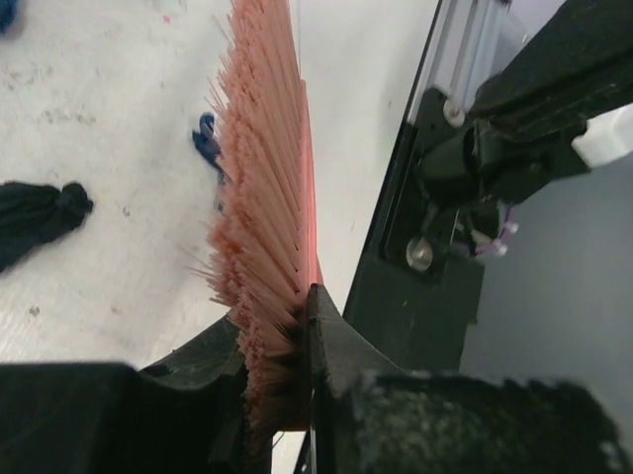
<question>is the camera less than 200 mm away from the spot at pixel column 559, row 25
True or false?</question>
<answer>true</answer>
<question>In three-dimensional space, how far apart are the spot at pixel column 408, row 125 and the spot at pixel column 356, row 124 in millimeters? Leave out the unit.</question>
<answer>64</answer>
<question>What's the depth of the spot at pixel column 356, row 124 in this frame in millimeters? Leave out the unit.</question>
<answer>386</answer>
